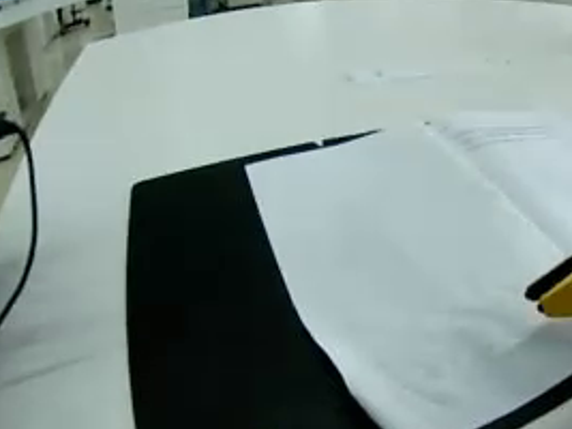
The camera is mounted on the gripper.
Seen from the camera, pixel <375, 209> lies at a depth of 34.3 cm.
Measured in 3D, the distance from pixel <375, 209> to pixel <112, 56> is 71.4 cm.
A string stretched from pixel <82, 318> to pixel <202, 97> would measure 35.6 cm.
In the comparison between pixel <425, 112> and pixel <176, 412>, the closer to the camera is pixel <176, 412>.
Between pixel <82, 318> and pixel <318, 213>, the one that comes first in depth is pixel <82, 318>.
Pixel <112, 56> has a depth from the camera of 82.3 cm.
